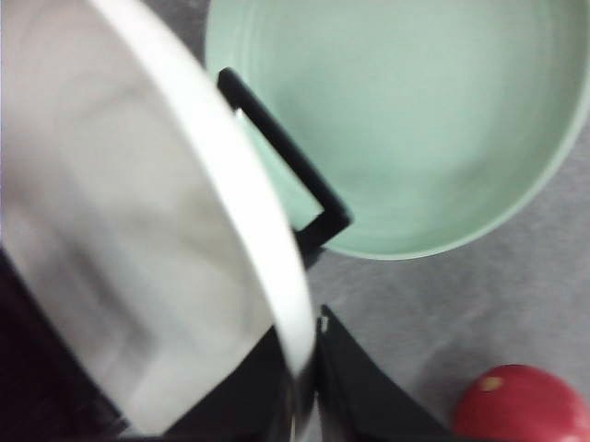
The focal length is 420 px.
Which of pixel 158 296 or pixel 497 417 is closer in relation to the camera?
pixel 158 296

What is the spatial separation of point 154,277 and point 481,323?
24.1cm

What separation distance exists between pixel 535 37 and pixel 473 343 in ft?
0.67

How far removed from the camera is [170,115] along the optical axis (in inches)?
4.87

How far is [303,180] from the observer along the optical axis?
22.4 cm

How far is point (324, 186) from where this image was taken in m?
0.22

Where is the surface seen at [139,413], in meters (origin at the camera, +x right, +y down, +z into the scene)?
(-0.071, 0.083, 0.180)

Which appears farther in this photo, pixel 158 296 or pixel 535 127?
pixel 535 127

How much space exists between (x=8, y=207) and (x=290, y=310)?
173mm

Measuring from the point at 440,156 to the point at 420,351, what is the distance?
0.459 feet

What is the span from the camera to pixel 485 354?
0.987 feet

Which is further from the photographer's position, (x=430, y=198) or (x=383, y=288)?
(x=383, y=288)

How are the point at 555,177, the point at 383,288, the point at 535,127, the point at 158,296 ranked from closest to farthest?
the point at 158,296, the point at 535,127, the point at 383,288, the point at 555,177

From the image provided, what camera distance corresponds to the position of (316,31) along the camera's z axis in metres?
0.24

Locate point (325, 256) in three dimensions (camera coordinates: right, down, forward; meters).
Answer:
(0.013, 0.025, 0.291)

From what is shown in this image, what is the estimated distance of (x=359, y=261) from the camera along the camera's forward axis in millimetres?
296

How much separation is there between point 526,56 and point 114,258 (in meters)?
0.20

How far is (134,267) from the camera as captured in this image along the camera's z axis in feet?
0.55

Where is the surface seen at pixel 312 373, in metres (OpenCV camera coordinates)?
(0.001, 0.038, 0.103)

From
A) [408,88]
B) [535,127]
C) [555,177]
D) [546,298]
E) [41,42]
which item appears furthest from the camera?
[555,177]

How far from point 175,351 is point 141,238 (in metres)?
0.05

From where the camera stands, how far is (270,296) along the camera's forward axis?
8.5 cm

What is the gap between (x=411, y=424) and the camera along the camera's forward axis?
72 mm
